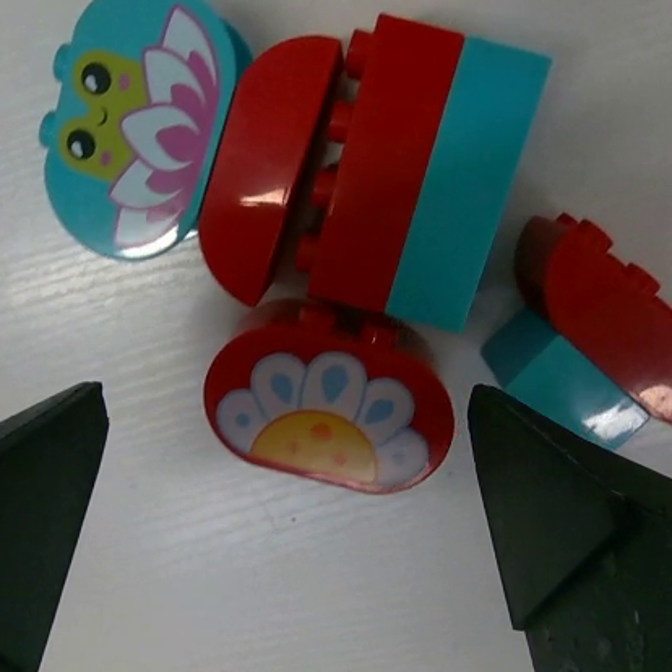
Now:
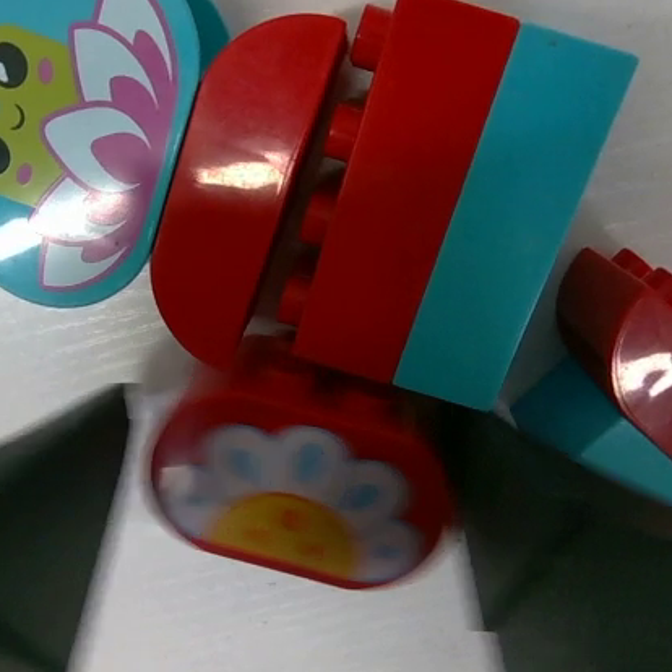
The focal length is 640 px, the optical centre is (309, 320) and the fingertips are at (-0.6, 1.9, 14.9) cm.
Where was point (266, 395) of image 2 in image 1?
[298, 328]
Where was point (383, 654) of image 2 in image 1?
[403, 559]
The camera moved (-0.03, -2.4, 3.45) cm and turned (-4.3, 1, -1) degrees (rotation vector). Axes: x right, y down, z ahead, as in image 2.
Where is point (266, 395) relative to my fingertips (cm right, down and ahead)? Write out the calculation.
Match in image 1: (298, 328)
Lens distortion: small
Corrected for the turn = (298, 328) rotated by (4.3, -1, 1) degrees = (287, 280)
Shift in y = 280 − 395 = -115 px
Pixels from centre = 280 − 320 = -40 px
Depth = (focal length × move down − pixels from centre × move ahead) / shift = (640 × (-2.4) − (-40) × 3.45) / (-115) = (-1536 − (-138)) / (-115) = -1398 / (-115) = 12.2 cm
Right of the camera = (x − centre x) × depth / focal length = (266 − 309) × 12.2 / 640 = -0.8 cm
Down from the camera = (y − centre y) × depth / focal length = (395 − 320) × 12.2 / 640 = 1.4 cm
From the fingertips = (right, down, depth) − fingertips = (-0.8, 1.4, 12.2) − (-0.6, 1.9, 14.9) = (-0.2, -0.5, -2.7) cm
If I closed now, would that point be between the fingertips? no
